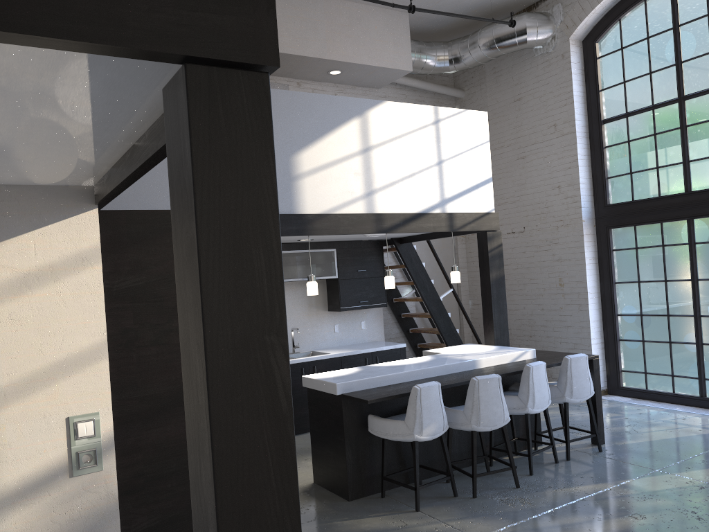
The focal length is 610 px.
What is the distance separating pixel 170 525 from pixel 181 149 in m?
2.34

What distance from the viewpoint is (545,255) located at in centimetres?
863

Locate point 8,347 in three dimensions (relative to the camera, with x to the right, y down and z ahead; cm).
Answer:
(-142, 29, 252)

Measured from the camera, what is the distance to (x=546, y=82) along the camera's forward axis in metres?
8.44

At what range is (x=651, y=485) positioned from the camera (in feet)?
15.8

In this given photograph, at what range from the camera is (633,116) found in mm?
7721

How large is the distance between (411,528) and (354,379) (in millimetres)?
1237

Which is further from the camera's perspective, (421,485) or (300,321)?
(300,321)

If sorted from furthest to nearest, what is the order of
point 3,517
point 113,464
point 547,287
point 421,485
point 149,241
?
point 547,287, point 421,485, point 149,241, point 113,464, point 3,517

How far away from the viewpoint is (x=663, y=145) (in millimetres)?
7406

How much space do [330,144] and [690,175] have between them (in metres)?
4.39

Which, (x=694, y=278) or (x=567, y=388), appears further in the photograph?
(x=694, y=278)

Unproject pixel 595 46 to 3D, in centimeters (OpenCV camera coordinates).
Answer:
(317, -301, 806)

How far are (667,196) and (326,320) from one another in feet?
14.7

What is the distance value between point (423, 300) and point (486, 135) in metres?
2.58

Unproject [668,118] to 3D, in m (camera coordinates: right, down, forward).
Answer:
(3.75, -1.87, 7.33)

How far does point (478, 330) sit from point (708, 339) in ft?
11.5

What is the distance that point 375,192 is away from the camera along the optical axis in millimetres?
5892

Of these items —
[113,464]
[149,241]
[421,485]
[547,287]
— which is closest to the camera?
[113,464]

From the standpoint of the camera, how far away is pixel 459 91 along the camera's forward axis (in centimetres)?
977

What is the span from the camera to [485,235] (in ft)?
21.7

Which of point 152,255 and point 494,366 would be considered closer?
point 152,255

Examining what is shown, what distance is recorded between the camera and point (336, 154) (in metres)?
5.68
